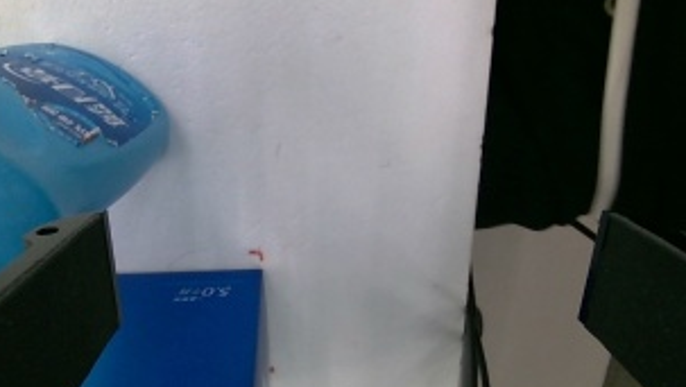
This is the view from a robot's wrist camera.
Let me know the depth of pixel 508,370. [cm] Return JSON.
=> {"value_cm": 125}
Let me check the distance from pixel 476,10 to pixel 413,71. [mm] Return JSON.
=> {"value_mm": 48}
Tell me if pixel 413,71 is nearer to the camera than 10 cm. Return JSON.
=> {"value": false}
